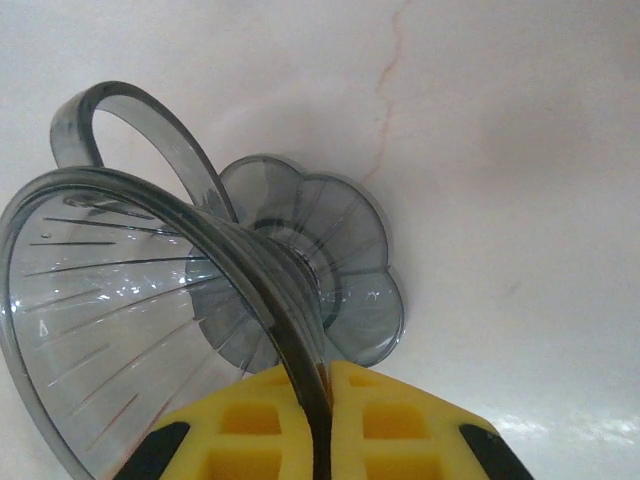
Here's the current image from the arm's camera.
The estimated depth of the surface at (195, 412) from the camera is 7 cm.
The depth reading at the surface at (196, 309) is 15 cm.
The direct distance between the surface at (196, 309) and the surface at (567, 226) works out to 13 cm.
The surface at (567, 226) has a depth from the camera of 12 cm.
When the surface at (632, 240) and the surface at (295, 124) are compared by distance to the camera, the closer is the surface at (632, 240).
